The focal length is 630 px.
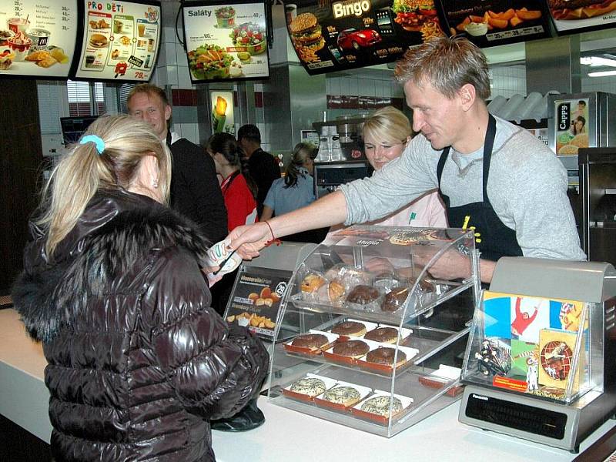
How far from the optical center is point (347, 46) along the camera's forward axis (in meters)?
6.36

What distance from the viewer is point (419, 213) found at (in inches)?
120

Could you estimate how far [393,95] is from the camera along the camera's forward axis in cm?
1045

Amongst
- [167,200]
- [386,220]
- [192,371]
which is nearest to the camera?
[192,371]

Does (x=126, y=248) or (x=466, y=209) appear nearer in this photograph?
(x=126, y=248)

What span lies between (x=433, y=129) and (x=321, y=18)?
466 centimetres

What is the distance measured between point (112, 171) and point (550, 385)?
1.23 metres

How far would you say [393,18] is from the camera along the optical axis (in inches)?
230

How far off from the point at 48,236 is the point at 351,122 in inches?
154

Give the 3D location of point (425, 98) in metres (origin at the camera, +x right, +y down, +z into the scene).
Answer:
(0.38, -0.43, 2.06)

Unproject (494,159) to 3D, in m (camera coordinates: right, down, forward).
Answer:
(0.61, -0.24, 2.08)

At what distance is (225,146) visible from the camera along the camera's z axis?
16.3 feet

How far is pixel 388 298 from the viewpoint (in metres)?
1.93

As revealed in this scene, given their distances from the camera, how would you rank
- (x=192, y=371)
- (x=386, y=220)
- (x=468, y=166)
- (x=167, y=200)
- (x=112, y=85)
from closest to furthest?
(x=192, y=371)
(x=167, y=200)
(x=468, y=166)
(x=386, y=220)
(x=112, y=85)

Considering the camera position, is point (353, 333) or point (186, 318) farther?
point (353, 333)

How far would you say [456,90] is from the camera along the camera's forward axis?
6.62 feet

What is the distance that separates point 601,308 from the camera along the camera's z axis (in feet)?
5.24

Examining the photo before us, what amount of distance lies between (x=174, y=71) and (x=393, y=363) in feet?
23.2

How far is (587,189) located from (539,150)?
2.46m

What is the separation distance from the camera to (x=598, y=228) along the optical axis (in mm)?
4211

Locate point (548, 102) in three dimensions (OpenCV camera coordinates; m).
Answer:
(1.76, -0.94, 4.61)

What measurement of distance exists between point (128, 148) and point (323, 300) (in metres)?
0.85

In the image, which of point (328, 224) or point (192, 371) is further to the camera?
point (328, 224)
